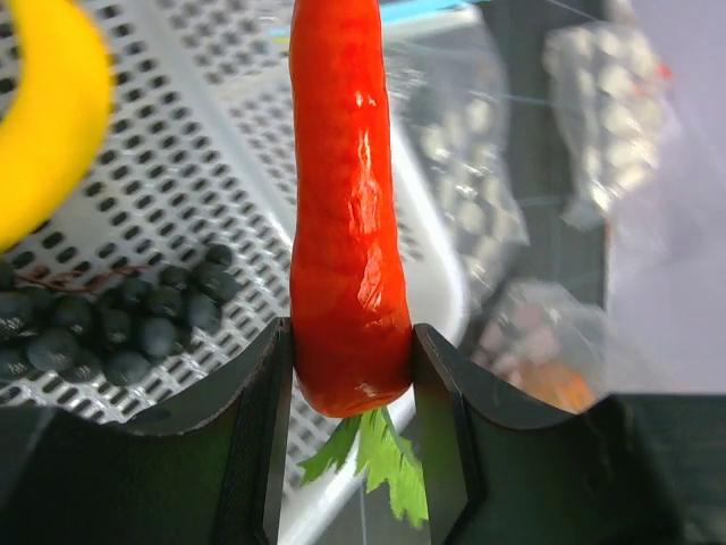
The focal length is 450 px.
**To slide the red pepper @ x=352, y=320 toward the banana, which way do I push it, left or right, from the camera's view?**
left

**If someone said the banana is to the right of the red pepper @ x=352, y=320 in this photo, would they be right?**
no

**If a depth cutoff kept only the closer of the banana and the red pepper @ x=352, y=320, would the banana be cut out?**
yes

